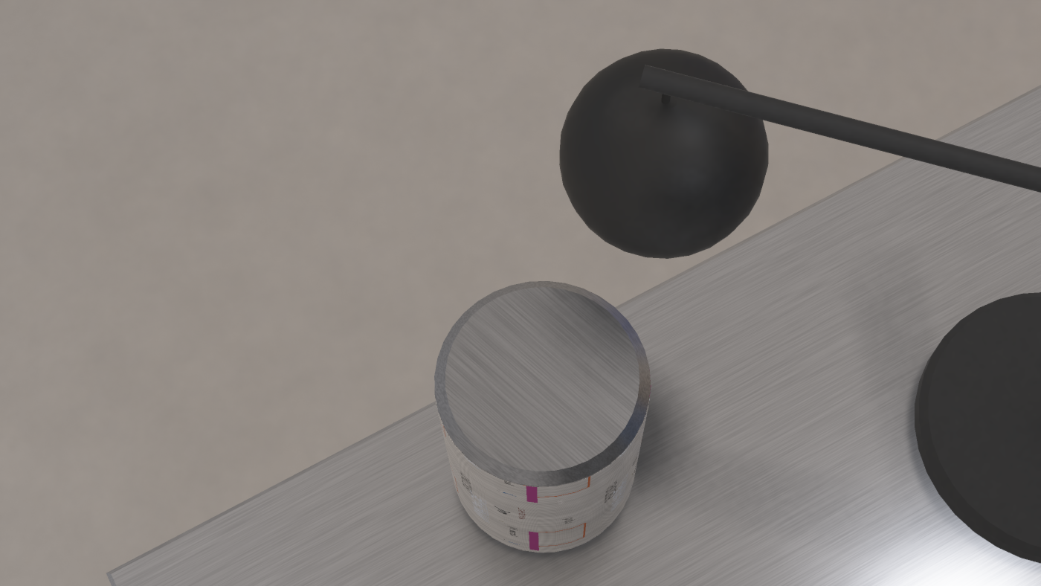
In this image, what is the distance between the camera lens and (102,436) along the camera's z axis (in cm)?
136.9

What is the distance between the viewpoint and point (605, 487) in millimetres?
523

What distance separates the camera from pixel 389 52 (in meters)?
1.519

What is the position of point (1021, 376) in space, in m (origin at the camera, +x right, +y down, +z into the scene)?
(0.203, 0.034, 0.602)

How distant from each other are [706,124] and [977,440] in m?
0.219

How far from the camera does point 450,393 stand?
503mm

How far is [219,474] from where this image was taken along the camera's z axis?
135.4cm

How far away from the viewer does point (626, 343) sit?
50.8 centimetres

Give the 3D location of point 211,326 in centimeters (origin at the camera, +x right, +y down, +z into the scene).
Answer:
(-29.2, 3.2, 140.9)

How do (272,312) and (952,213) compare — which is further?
(272,312)

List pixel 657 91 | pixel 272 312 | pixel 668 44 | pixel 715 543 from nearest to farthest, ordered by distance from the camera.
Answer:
pixel 657 91
pixel 715 543
pixel 272 312
pixel 668 44

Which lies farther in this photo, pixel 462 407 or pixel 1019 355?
pixel 1019 355

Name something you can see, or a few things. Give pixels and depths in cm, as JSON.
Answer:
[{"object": "ball", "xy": [660, 159], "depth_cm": 44.9}]

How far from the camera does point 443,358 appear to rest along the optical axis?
20.05 inches

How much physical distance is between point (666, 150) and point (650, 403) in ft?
0.621

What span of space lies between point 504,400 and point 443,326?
35.64 inches

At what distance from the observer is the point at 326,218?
144.9 centimetres

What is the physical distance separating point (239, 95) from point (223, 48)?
0.059m
